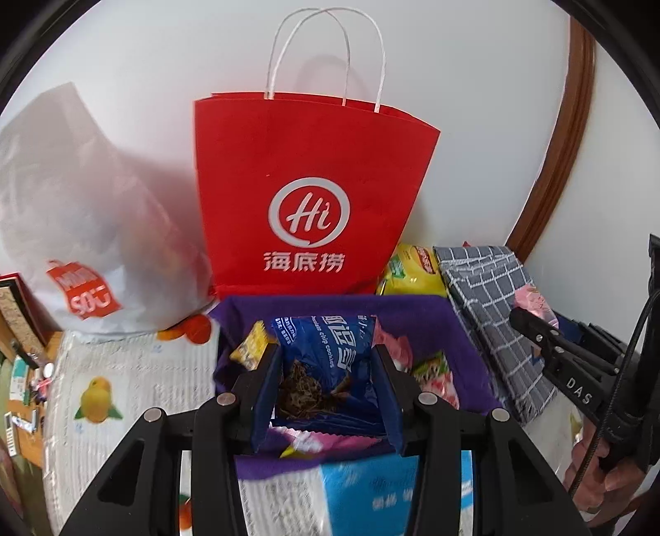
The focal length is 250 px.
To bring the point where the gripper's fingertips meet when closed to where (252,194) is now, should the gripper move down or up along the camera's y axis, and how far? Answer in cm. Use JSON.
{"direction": "up", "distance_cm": 12.3}

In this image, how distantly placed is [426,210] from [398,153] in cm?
25.4

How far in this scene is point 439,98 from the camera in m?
0.282

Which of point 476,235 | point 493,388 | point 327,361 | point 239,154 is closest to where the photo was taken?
point 327,361

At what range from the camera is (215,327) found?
316mm

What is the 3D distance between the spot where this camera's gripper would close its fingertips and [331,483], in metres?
0.131

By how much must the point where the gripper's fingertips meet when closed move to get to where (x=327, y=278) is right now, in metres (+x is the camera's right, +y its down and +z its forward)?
(0.002, -0.045, 0.194)

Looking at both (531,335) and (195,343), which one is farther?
(195,343)

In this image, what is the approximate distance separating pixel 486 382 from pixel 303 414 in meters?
0.292

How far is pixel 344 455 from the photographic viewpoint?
19.8cm

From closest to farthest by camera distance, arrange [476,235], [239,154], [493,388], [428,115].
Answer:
[239,154] < [493,388] < [428,115] < [476,235]

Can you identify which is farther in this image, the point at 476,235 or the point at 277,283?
the point at 476,235

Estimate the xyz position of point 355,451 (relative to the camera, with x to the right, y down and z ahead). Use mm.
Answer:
(29, 161, 209)

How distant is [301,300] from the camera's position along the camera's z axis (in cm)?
33.2

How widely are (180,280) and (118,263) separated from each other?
9.5 centimetres

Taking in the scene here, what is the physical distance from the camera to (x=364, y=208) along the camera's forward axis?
0.849 feet

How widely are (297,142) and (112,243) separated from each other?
0.630 ft

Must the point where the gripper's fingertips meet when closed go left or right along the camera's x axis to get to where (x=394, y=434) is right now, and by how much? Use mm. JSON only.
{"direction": "right", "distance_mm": 22}

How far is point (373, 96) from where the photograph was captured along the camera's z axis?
274 mm

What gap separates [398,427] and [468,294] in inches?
13.81

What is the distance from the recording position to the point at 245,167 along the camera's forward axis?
0.202m

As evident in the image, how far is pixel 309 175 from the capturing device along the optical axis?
8.73 inches

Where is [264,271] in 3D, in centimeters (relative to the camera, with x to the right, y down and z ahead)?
(-7.4, -1.8, 30.0)

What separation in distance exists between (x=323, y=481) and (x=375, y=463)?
0.157ft

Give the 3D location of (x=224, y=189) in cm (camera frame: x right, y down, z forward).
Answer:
(-9.5, -9.1, 21.3)

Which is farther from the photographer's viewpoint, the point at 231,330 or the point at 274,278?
the point at 274,278

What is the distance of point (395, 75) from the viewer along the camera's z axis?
0.824 ft
